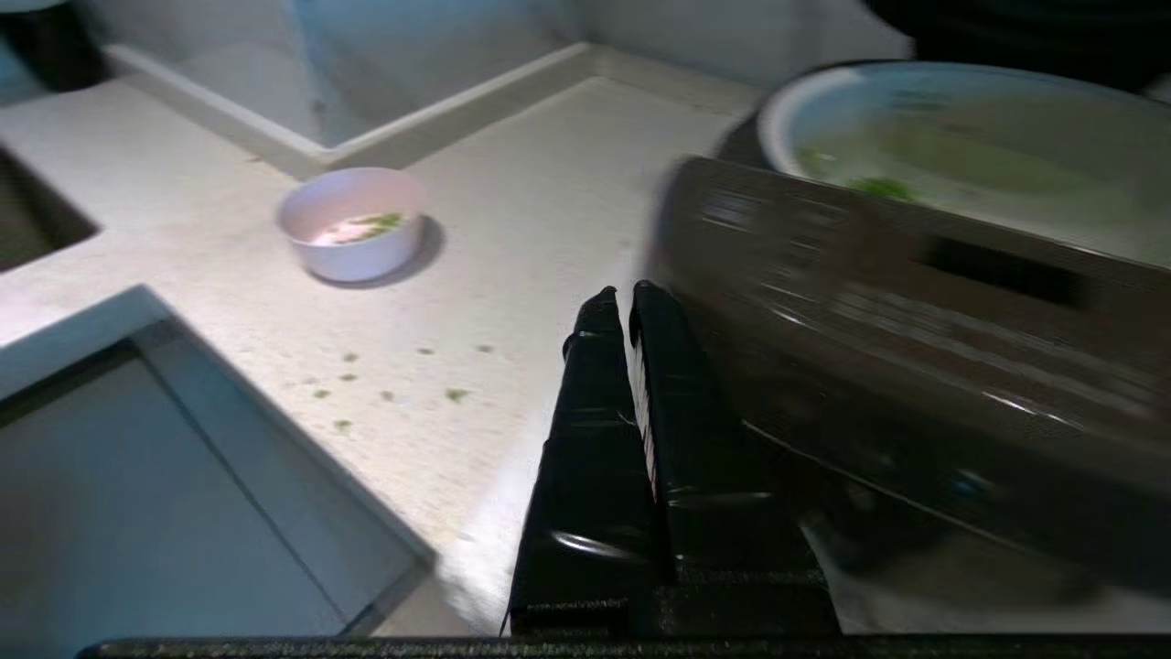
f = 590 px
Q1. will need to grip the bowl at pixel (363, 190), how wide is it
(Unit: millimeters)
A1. 118

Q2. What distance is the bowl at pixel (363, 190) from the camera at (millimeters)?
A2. 529

